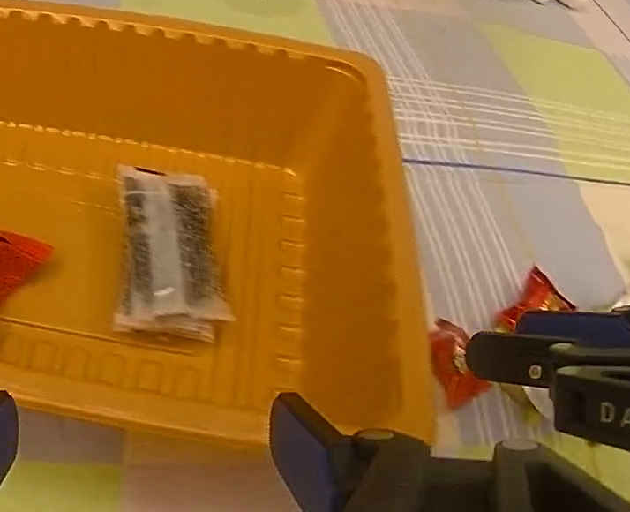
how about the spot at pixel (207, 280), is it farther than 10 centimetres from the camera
Yes
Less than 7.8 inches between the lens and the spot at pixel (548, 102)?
No
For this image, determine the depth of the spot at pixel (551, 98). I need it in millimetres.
Somewhere near 483 millimetres.
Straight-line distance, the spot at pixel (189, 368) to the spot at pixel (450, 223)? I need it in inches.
Just about 7 inches.
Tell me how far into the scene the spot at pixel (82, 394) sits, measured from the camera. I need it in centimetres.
18 centimetres or so.
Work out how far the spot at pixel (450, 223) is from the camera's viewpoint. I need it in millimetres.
Estimated at 365 millimetres.
